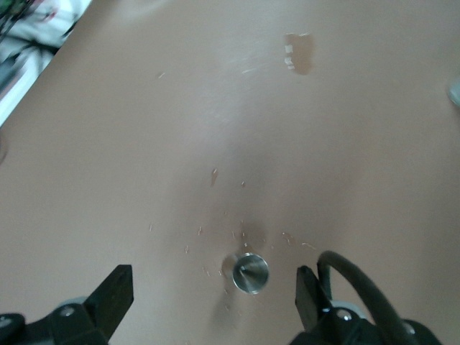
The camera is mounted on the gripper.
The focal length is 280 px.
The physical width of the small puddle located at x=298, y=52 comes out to 63 mm.
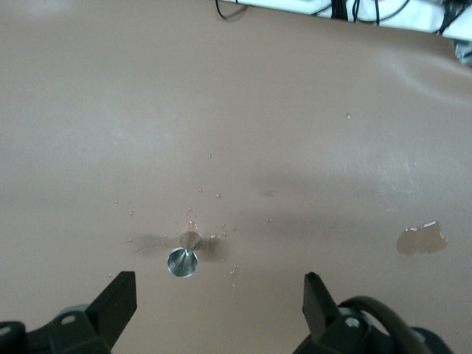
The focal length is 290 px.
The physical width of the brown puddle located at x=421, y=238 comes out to 60 mm.
